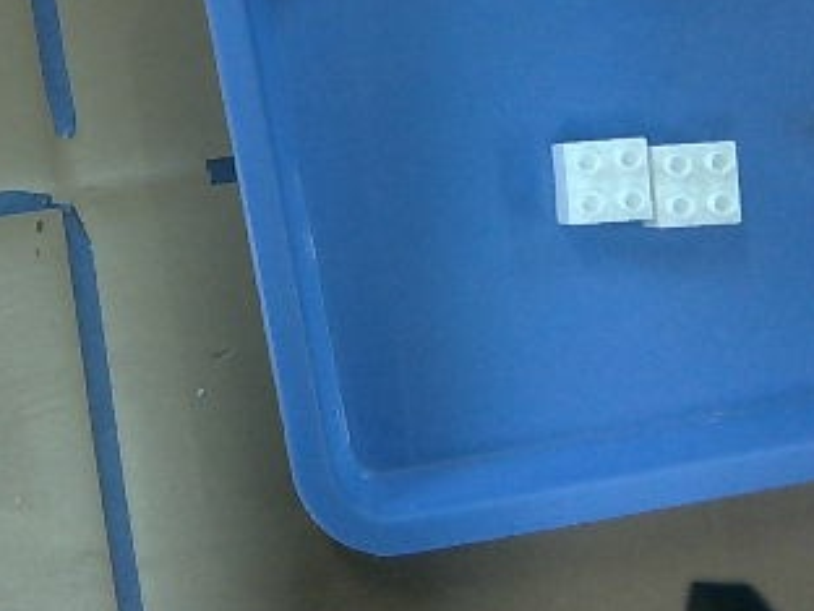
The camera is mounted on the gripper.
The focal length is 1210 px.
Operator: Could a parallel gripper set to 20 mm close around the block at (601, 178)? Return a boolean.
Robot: false
